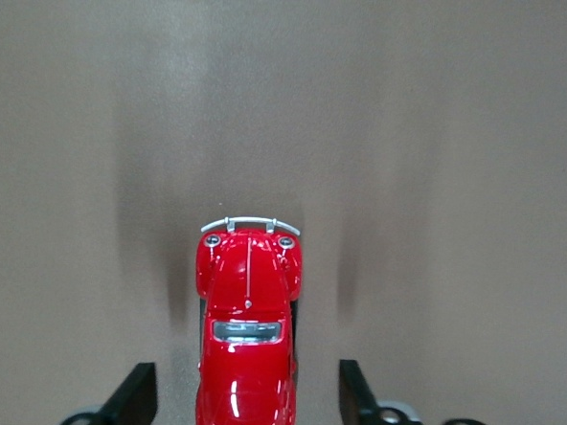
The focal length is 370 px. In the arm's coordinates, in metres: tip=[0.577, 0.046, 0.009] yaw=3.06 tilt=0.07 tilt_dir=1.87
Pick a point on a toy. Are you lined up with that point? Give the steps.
Toy: pixel (248, 324)
Spot straight below the gripper: (248, 374)
Gap right in the picture ≈ 0.002 m
Gap up in the picture ≈ 0.029 m
Picture right, in the arm's axes = (cos(yaw), sin(yaw)) = (cos(3.06), sin(3.06)) = (-0.997, 0.082)
Picture up, in the arm's axes = (-sin(yaw), cos(yaw)) = (-0.082, -0.997)
Move = gap right × picture right + gap up × picture up = 0.002 × (-0.997, 0.082) + 0.029 × (-0.082, -0.997) = (-0.004, -0.029) m
New position = tip + move = (0.577, 0.046) + (-0.004, -0.029) = (0.573, 0.017) m
Length of the move = √((-0.004)² + (-0.029)²) = 0.029 m
Lined up (within 0.02 m)? 0.029 ≥ 0.02, so no
